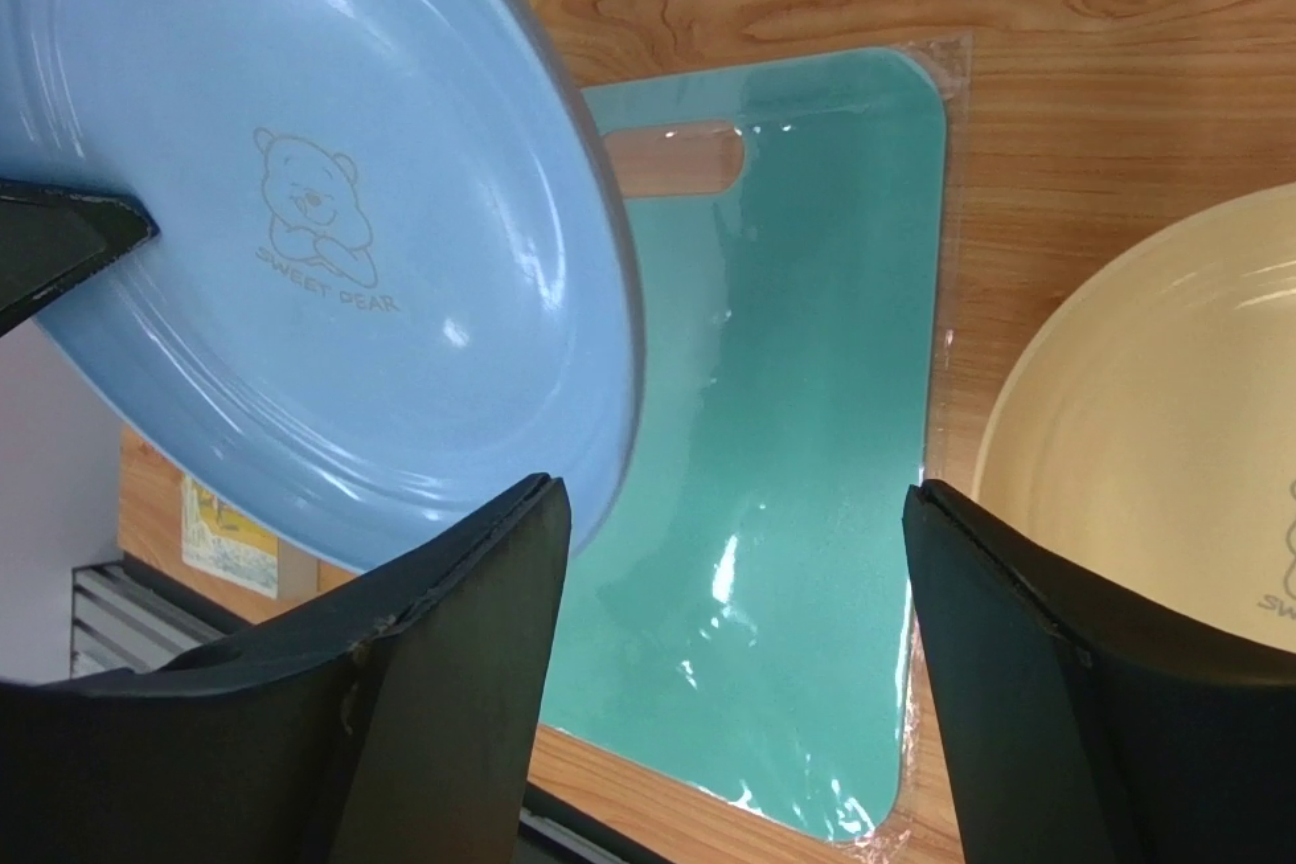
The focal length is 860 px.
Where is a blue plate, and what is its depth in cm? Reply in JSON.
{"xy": [359, 342], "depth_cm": 22.4}
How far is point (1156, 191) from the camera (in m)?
0.262
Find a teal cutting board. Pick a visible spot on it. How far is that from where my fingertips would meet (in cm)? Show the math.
Where the fingertips would meet: pixel (730, 495), depth ≈ 14.9 cm
Teal cutting board: pixel (729, 662), depth ≈ 35.5 cm
Forward = object depth − fingertip depth = 35.5 − 14.9 = 20.6 cm
Right of the fingertips ≈ -0.1 cm
Down from the fingertips ≈ 9.3 cm
Straight-line distance = √(forward² + right² + down²) = √(20.6² + (-0.1)² + 9.3²) = 22.6 cm
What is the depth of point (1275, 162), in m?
0.245
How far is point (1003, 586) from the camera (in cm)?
9.3
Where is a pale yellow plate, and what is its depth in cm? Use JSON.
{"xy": [1288, 430], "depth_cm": 24.5}
